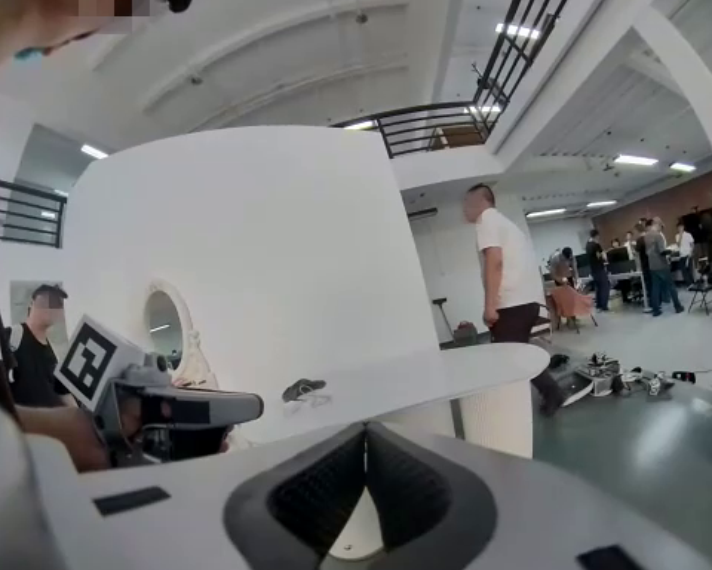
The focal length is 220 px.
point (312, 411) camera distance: 71.2 cm
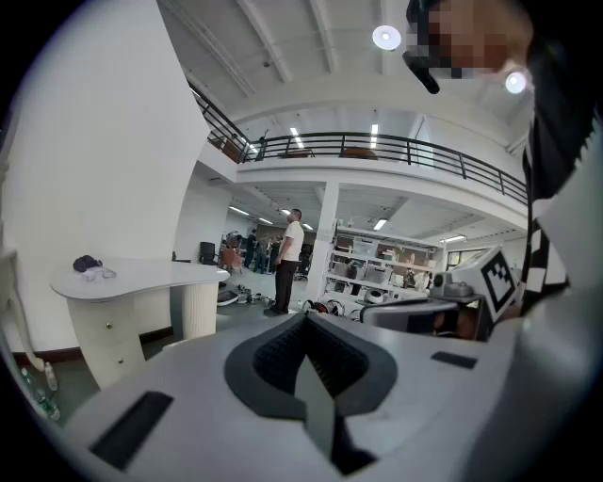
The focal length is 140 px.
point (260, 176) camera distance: 295.9 cm
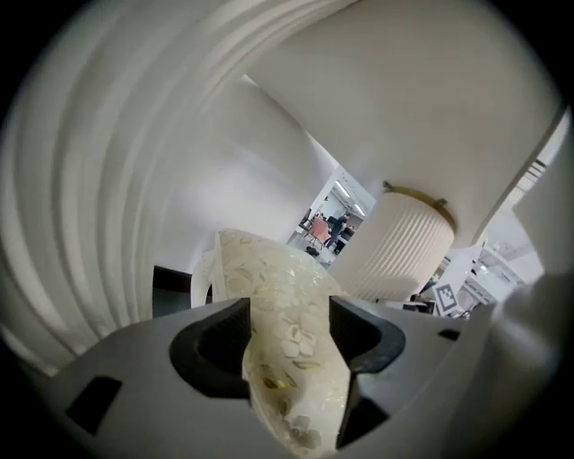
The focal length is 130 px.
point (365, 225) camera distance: 34.3 cm
